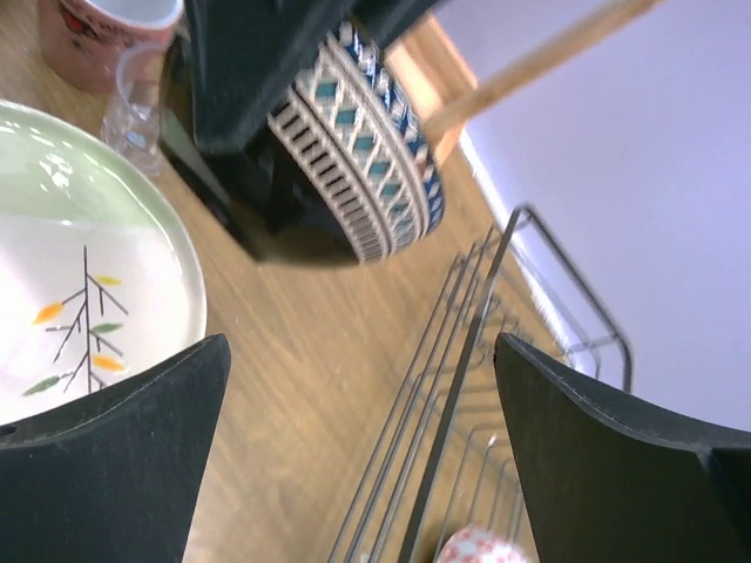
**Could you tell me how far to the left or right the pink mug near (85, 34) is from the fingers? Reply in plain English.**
Measured left/right from the fingertips, the pink mug near (85, 34) sits 157 mm to the left.

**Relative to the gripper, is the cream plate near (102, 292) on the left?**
Yes.

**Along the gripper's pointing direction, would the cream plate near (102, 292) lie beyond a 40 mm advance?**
Yes.

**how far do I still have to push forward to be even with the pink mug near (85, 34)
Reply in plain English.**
Along where the gripper points, the separation between its tips and the pink mug near (85, 34) is 191 mm.

